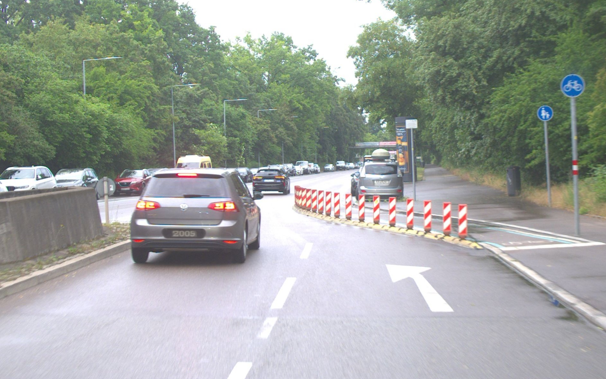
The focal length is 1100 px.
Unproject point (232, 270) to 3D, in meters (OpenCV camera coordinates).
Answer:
(-1.02, 1.17, 16.04)

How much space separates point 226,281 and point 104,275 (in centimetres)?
186

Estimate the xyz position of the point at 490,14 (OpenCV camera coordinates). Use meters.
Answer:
(6.26, -5.81, 36.74)

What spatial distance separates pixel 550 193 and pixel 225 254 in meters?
20.1

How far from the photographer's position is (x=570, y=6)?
106 ft

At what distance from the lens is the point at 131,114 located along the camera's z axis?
6895 cm

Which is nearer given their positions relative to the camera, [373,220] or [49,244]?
[49,244]

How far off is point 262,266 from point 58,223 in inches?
124

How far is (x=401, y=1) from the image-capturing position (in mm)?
56877

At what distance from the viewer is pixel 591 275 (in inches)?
563

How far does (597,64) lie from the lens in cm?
3088

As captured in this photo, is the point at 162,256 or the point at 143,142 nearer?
the point at 162,256

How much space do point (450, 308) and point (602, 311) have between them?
1.61 m

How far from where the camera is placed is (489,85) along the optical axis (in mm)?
35184

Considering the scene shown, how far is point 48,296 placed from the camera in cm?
1303

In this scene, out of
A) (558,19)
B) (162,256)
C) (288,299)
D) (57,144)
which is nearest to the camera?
(288,299)

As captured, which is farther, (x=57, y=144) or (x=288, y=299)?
(x=57, y=144)

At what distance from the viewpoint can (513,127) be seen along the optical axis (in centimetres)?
3301

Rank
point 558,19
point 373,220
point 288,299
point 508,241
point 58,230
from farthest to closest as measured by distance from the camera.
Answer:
point 558,19, point 373,220, point 508,241, point 58,230, point 288,299

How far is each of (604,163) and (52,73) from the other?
37.6m

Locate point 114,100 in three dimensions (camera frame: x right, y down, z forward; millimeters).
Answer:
(-12624, -5914, 73774)

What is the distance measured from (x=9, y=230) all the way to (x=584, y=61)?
2071cm

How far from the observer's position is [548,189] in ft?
116
